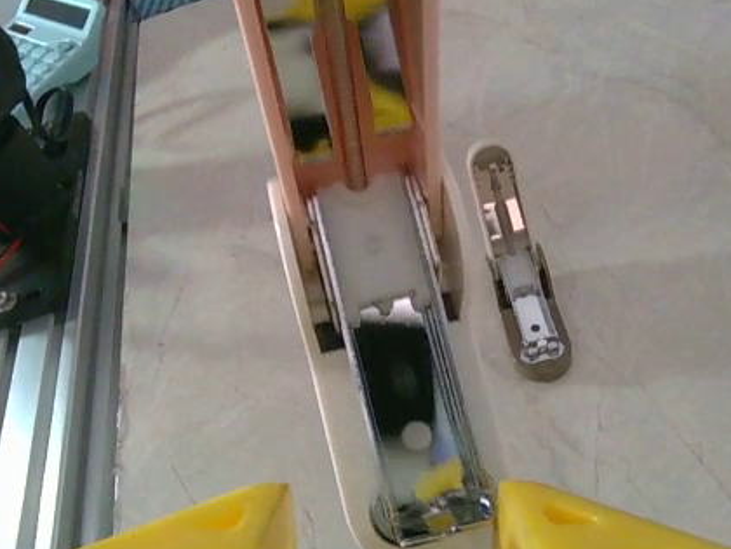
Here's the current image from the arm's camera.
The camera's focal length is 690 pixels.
### distance camera the stapler at (415, 417)
Give it in centimetres.
10.6 centimetres.

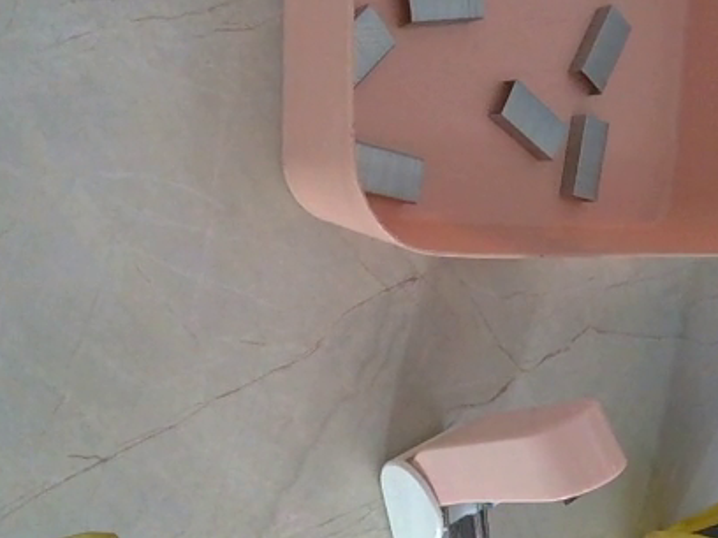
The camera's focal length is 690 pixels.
### distance camera the surface at (32, 505)
Give it in centimetres.
14.9 centimetres.

